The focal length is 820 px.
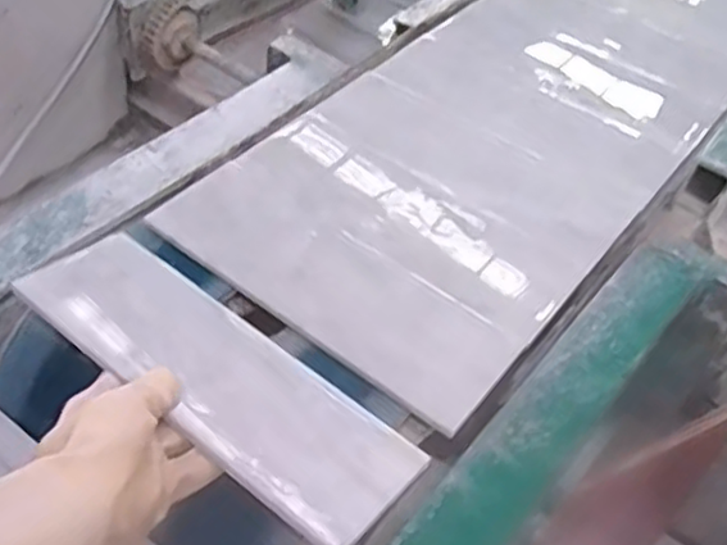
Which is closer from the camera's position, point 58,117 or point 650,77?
point 650,77

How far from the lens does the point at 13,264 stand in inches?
26.29

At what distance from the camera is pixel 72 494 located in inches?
16.38

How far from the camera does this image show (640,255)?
2.389ft

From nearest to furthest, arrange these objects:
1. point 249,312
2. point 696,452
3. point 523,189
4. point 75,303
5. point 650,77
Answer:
point 75,303 < point 249,312 < point 523,189 < point 650,77 < point 696,452

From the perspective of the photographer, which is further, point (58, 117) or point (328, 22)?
point (328, 22)

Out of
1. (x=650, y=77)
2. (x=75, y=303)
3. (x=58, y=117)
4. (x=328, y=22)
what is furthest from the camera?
(x=328, y=22)

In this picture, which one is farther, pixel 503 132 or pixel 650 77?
pixel 650 77

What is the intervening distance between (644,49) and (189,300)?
0.61 m

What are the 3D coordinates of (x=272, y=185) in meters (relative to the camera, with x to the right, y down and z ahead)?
(-0.077, -0.074, 0.691)

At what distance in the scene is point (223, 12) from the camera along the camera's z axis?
207.9cm

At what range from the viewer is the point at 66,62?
62.11 inches

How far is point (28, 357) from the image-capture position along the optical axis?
0.61 metres

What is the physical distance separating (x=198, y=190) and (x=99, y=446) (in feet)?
0.97

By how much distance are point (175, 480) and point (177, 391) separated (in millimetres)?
55

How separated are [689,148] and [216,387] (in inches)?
20.60

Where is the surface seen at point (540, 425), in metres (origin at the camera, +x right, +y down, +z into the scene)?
(0.129, 0.111, 0.608)

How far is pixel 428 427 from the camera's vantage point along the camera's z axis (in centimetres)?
58.3

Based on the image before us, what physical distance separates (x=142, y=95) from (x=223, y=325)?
1282 mm

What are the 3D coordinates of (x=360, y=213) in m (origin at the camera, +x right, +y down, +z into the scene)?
(-0.002, -0.049, 0.686)

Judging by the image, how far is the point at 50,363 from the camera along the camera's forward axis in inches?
24.29

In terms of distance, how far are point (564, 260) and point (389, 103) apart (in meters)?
0.25

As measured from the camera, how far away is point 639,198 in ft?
2.42
